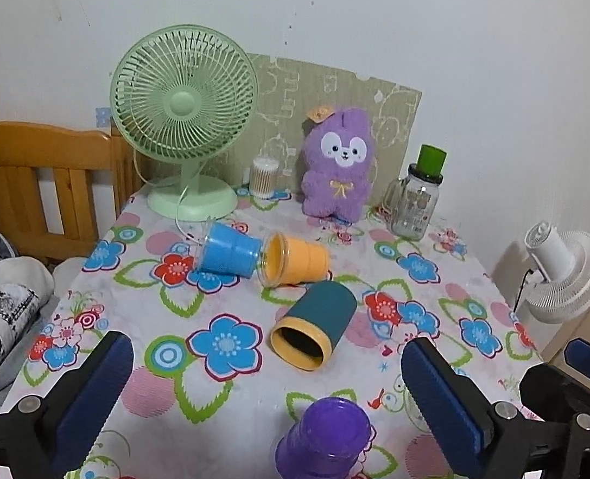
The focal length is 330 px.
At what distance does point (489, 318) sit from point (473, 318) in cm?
4.1

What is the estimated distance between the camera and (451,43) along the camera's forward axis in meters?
0.575

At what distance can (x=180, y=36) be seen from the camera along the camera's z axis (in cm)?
37.3

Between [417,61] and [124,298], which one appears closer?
[124,298]

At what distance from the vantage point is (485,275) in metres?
0.591

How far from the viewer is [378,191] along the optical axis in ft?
2.469

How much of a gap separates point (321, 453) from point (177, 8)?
710mm

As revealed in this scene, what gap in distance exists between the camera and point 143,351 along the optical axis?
0.320 metres

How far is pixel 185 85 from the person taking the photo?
400mm

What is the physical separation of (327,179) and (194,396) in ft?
1.487

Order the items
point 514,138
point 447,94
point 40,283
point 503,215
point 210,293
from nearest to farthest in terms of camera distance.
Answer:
point 210,293, point 40,283, point 447,94, point 514,138, point 503,215

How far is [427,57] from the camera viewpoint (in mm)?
594

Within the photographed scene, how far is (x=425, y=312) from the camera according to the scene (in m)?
0.467

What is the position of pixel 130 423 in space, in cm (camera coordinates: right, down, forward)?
(-14.7, 17.1, 24.5)

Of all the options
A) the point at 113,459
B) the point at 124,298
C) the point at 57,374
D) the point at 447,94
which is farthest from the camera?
the point at 447,94

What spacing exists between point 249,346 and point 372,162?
509 mm

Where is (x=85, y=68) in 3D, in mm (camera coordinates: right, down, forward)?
(-431, -364, 531)

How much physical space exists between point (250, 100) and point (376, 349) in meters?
0.385

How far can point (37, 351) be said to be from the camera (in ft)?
0.887

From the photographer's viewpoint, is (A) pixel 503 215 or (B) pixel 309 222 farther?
(A) pixel 503 215

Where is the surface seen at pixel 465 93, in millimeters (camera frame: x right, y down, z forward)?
(396, -329, 639)

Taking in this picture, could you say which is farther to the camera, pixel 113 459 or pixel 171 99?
pixel 171 99

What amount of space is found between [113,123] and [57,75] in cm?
19.6
